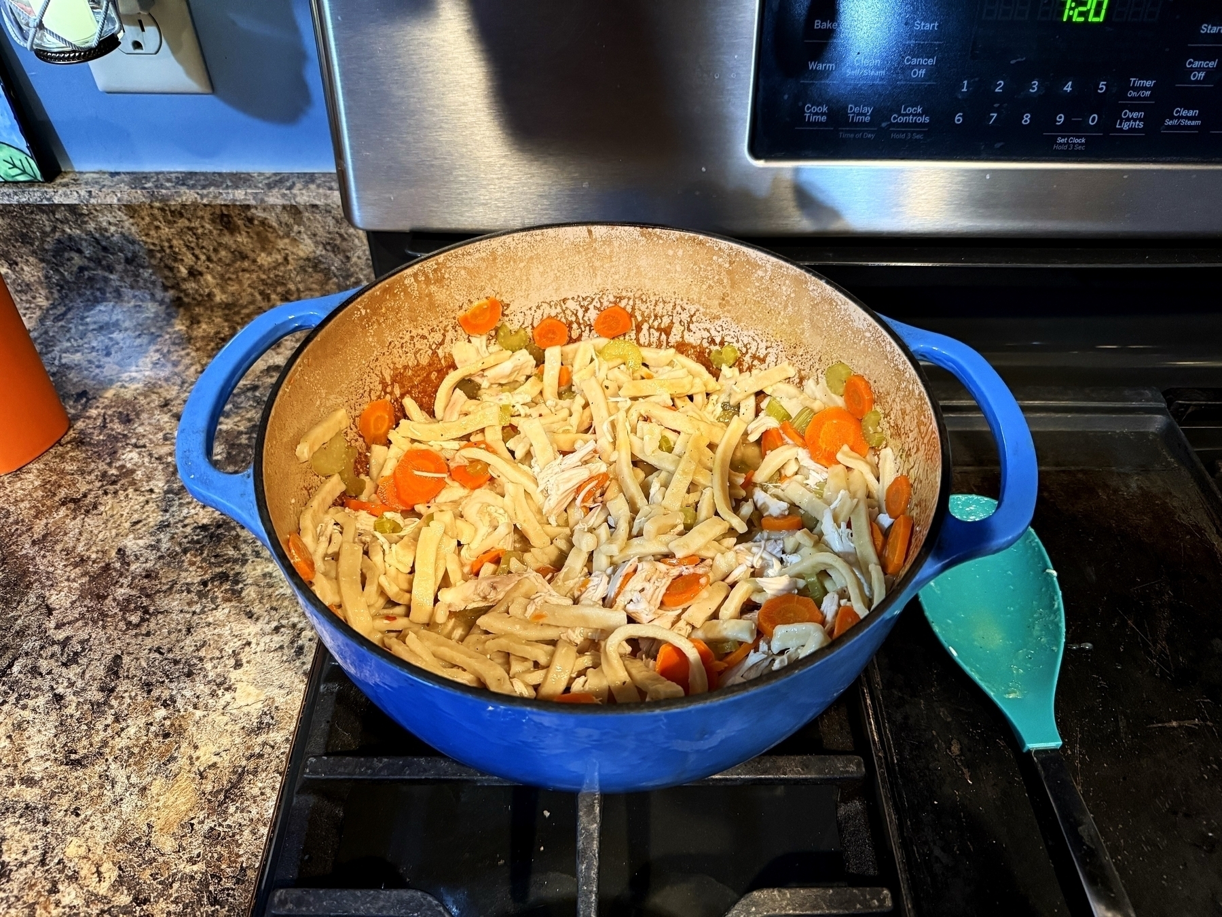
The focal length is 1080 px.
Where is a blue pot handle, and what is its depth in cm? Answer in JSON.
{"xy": [1007, 445], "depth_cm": 44.4}
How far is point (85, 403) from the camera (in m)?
0.659
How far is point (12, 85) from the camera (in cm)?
63.7
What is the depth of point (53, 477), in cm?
61.2
